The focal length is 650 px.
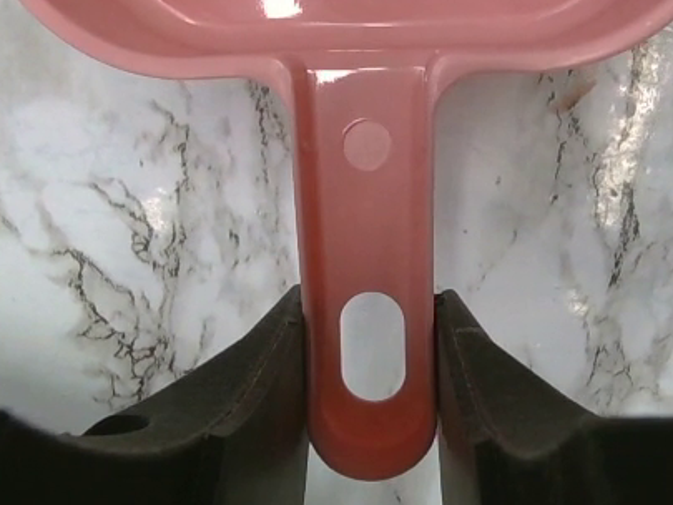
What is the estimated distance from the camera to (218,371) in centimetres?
9.8

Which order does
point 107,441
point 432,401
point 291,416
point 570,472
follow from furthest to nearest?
point 432,401, point 291,416, point 107,441, point 570,472

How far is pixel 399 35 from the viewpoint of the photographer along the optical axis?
137mm

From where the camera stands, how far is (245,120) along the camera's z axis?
0.580 ft

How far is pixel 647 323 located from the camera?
177 millimetres

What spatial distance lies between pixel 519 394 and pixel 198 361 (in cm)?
14.5

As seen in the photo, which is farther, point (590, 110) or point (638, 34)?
point (590, 110)

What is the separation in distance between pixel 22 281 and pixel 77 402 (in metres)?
0.04

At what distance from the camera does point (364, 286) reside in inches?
4.92

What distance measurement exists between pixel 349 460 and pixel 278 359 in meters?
0.04

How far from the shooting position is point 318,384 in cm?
12.8

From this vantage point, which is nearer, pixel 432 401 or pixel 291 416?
pixel 291 416

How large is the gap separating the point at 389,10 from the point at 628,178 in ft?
0.25

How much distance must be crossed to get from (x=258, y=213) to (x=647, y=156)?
106 millimetres

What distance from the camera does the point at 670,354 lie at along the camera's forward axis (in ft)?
0.59

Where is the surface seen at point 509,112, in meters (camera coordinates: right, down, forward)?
(0.044, -0.036, 0.162)

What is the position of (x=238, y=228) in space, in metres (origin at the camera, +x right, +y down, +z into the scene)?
(-0.028, -0.007, 0.190)

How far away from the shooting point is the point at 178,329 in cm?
20.8

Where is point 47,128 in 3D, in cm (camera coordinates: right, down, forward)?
(-8.1, -3.5, 19.0)

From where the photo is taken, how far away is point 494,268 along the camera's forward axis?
0.18m

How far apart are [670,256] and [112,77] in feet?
0.52

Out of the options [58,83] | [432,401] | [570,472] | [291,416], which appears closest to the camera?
[570,472]
